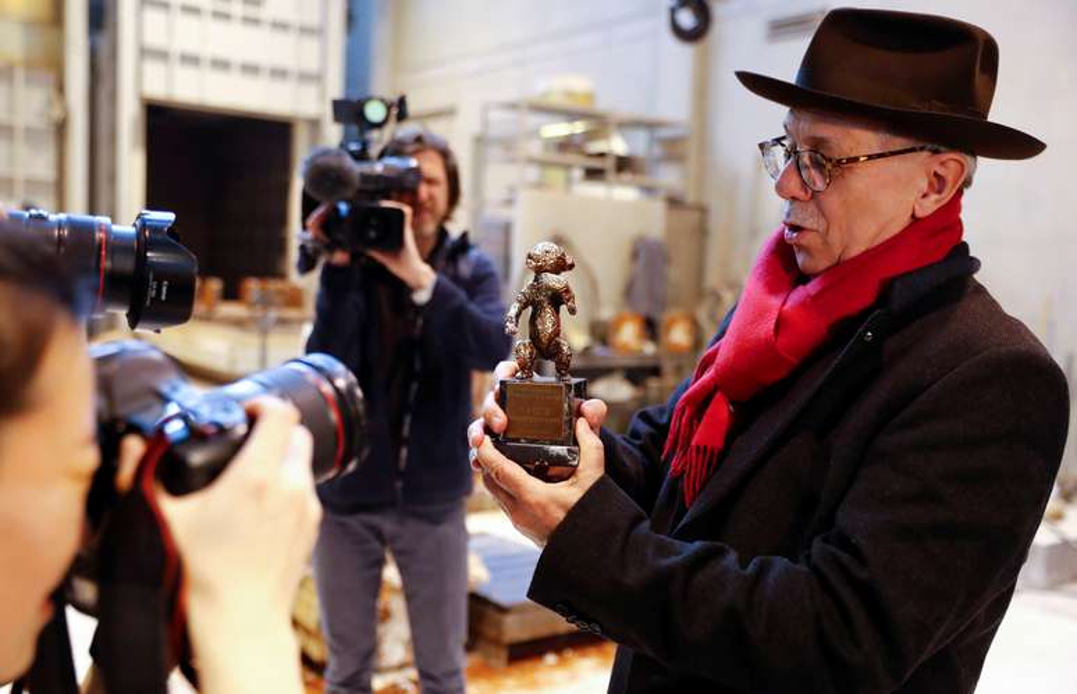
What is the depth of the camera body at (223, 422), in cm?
73.8
